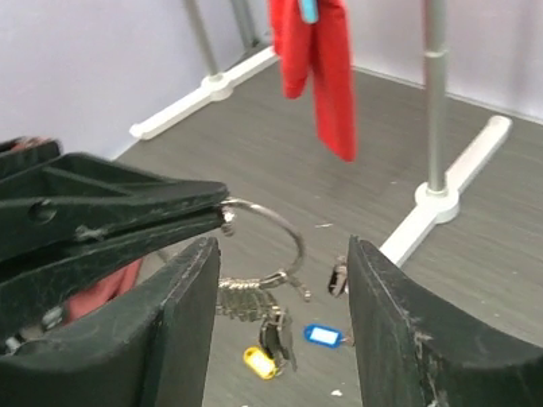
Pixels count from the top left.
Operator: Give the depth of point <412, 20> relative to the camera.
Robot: 84.4 cm
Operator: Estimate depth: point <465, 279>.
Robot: 63.7 cm
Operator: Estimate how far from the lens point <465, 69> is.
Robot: 83.4 cm
